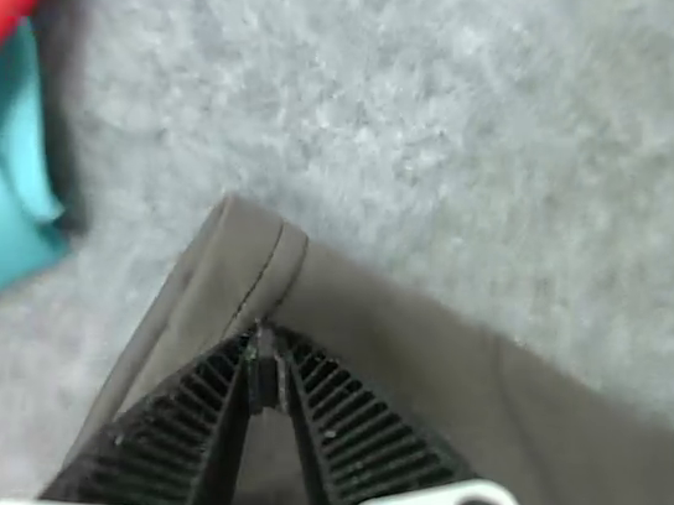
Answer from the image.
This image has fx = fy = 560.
Not the pixel distance, the real one: how far is the olive shirt at <439, 366> from pixel <268, 274>? I need it in cm. Round it.
I'd say 5 centimeters.
Tell me which of pixel <625, 444> and pixel <268, 274> is more distant from the lens.
Pixel <625, 444> is the farther one.
Report the point-to-point distance between pixel <512, 245> and pixel <548, 52>. I need it in cm. Round it.
Estimated: 4 centimeters.
What's the depth to the olive shirt at <439, 366>? I need it in cm. Round it.
It's 14 centimeters away.
Which of these is closer to the viewer: pixel <326, 266> or pixel <99, 464>?
Pretty sure it's pixel <99, 464>.
I'd like the distance from the camera to pixel <548, 52>. I need it in cm. Round it.
Roughly 12 centimeters from the viewpoint.
Give me the range from the camera to pixel <512, 245>. I need it in cm. Round it.
Looks like 14 centimeters.
Could you check if pixel <591, 150> is closer to the camera than 6 centimeters?
no
